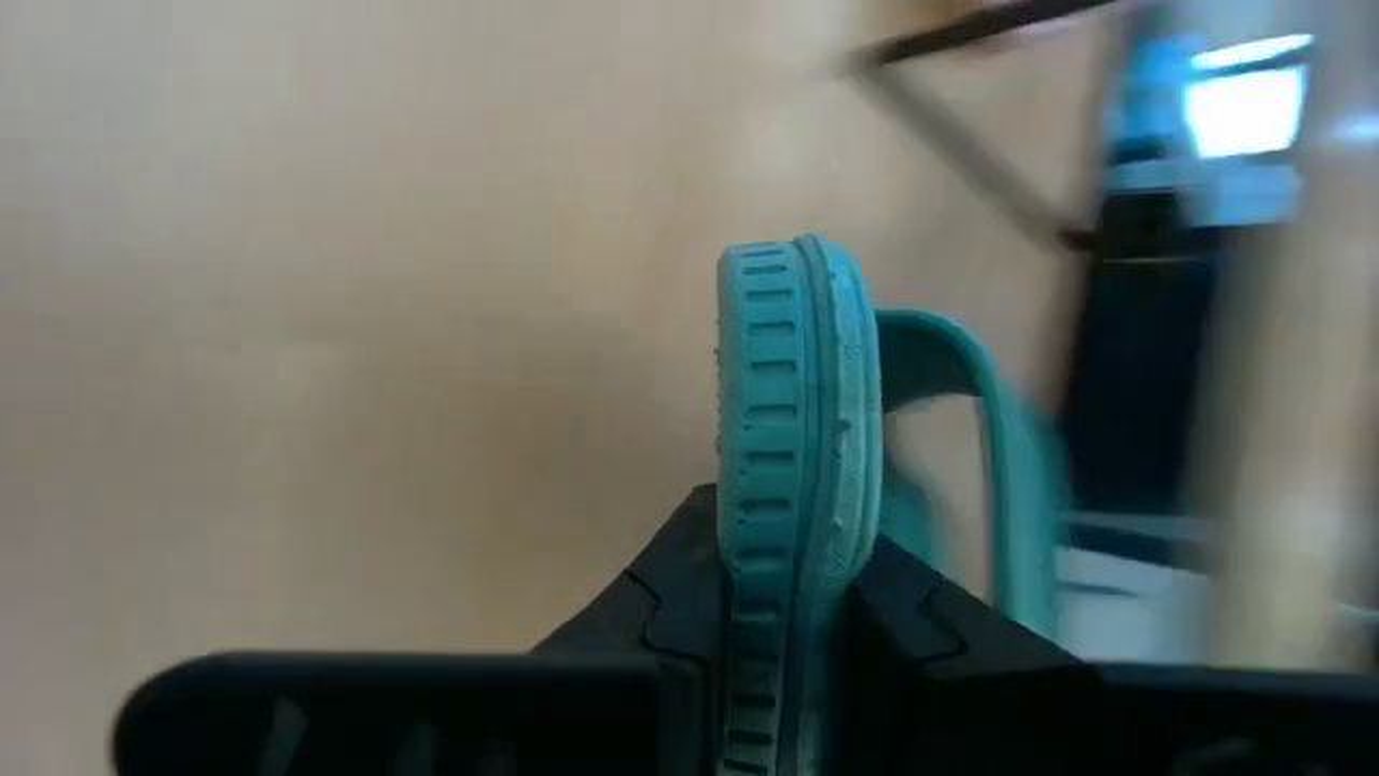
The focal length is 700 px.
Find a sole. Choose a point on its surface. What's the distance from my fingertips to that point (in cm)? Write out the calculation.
Where the fingertips would meet: pixel (761, 517), depth ~ 11.0 cm
Sole: pixel (802, 445), depth ~ 7.5 cm
Ahead = object depth - fingertip depth = 7.5 - 11.0 = -3.5 cm
Right of the fingertips ~ 0.1 cm
Down from the fingertips ~ -1.4 cm
Total distance = sqrt(ahead**2 + right**2 + down**2) = sqrt((-3.5)**2 + 0.1**2 + (-1.4)**2) = 3.8 cm
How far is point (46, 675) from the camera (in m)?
0.139
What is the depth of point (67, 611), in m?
0.140
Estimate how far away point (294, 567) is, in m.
0.166
